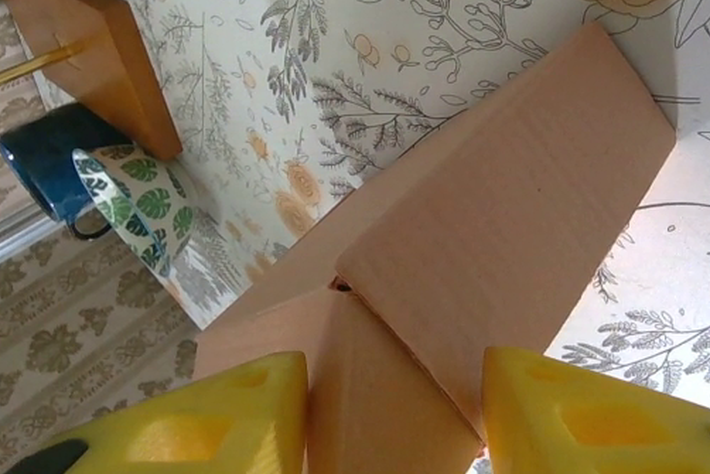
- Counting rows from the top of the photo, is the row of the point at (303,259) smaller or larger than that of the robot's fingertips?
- The row number is smaller for the point at (303,259).
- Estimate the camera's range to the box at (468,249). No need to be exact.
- 107 millimetres or so.
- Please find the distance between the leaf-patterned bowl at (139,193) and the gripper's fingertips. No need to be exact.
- 351 millimetres in a straight line.
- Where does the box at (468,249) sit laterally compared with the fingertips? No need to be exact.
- Around 14 millimetres to the right.
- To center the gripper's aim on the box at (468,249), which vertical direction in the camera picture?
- That's a move up.
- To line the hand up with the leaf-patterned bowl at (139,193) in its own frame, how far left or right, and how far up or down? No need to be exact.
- Move the gripper 179 millimetres to the left and 113 millimetres down.
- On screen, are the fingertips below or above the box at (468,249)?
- The fingertips appear below the box at (468,249) in the shot.
